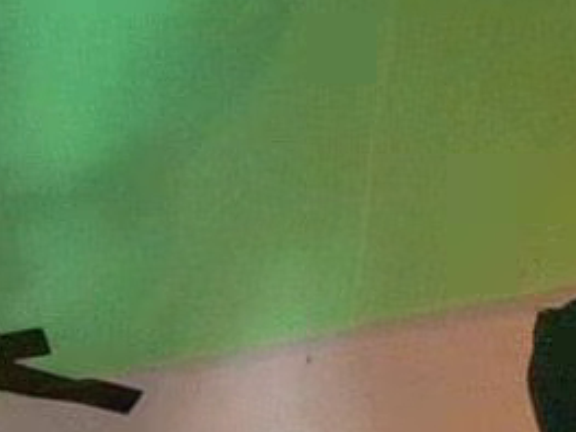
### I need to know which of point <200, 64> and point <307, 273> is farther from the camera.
point <307, 273>

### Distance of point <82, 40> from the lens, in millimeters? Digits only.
274

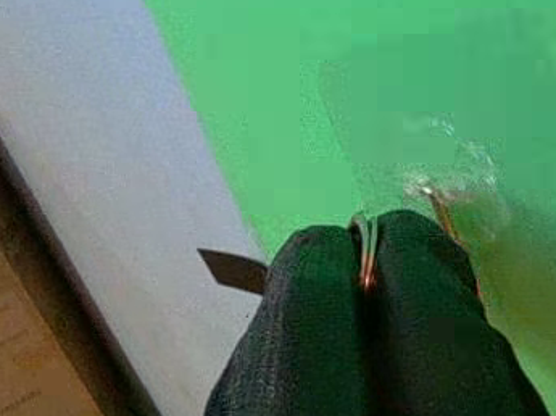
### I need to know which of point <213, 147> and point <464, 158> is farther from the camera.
point <213, 147>

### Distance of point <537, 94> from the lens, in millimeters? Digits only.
81

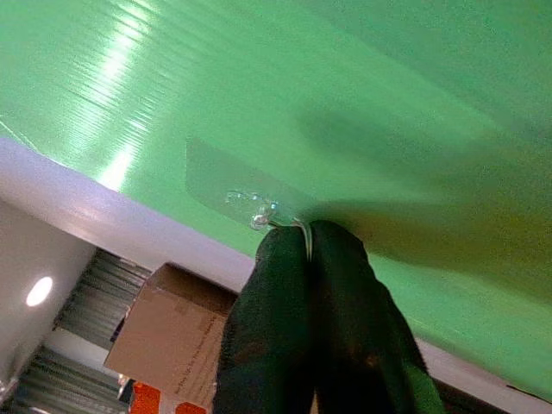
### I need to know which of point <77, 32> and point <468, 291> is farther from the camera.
point <468, 291>

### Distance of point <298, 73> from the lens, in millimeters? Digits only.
58

